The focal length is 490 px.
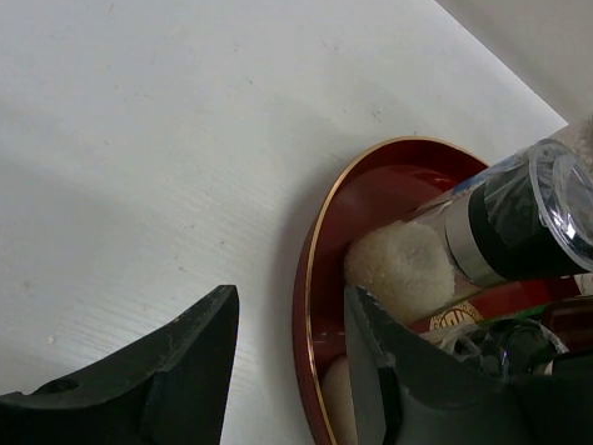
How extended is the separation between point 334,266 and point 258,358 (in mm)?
77

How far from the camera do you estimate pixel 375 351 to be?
90 millimetres

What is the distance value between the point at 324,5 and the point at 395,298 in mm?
253

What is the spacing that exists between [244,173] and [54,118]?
101 mm

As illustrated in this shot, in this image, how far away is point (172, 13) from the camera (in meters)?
0.30

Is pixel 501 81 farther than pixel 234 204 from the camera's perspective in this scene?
Yes

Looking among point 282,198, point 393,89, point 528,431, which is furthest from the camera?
point 393,89

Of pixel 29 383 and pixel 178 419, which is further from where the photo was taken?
pixel 29 383

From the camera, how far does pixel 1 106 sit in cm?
22.2

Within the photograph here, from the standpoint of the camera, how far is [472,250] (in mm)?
225

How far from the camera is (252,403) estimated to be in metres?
0.23

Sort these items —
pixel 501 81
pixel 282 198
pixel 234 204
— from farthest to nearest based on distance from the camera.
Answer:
pixel 501 81, pixel 282 198, pixel 234 204

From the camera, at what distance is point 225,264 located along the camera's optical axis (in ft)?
0.84

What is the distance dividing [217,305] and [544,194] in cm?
14.3

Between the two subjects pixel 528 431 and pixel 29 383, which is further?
pixel 29 383

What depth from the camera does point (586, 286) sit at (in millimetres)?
469

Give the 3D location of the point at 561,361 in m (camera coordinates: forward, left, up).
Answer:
(0.170, -0.095, -0.050)

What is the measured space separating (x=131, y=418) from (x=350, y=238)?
25.3 centimetres

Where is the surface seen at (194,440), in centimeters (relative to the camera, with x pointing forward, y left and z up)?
(9.9, 2.1, -4.5)

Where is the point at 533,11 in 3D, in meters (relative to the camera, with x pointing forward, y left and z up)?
(0.536, -0.260, 0.231)

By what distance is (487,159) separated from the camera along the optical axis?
45.3cm

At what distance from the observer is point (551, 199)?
19.5 cm

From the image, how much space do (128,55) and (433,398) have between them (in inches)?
10.30
